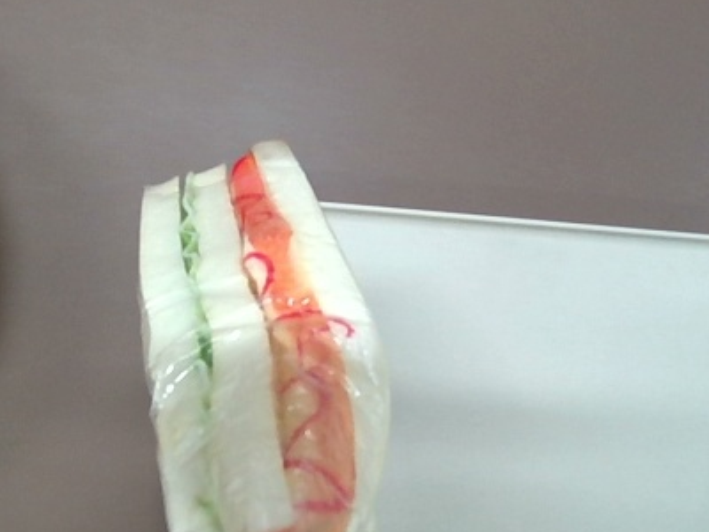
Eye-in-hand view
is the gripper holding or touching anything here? Can't tell, no gripper visible
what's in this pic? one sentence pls A sandwich in clear plastic wrap with red markings, next to a flat white surface on a grey-brown background.
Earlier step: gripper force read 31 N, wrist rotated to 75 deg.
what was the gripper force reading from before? The gripper force read 31 N.
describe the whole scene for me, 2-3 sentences A white-bread sandwich in clear plastic wrap is on the left, with green and orange-red filling showing between the slices. A flat white panel or tray with a raised-looking edge is to its right. The background is plain grey-brown and the image is a bit soft.
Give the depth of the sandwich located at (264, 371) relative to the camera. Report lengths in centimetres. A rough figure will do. That's 14 centimetres.
